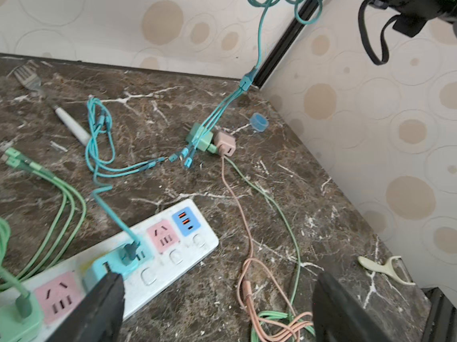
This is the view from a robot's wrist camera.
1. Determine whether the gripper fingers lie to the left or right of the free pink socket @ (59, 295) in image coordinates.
right
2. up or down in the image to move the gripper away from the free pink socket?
up
